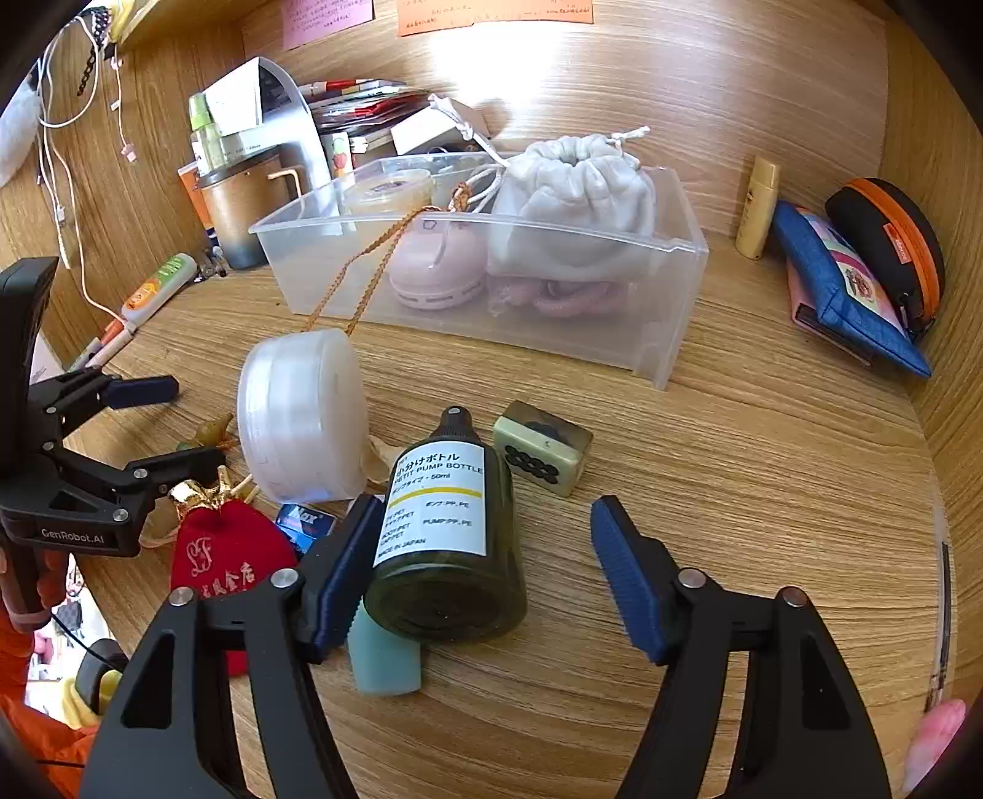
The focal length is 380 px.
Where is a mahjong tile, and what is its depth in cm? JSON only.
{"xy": [544, 455], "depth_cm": 12.9}
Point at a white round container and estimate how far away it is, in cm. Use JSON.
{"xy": [301, 406], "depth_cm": 10.4}
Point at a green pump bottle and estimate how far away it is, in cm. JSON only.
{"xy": [452, 535], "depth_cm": 8.4}
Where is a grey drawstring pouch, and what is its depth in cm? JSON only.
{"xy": [572, 197], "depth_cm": 12.8}
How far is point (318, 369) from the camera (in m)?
0.111
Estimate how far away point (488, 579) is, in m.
0.079
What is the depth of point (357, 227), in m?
0.168
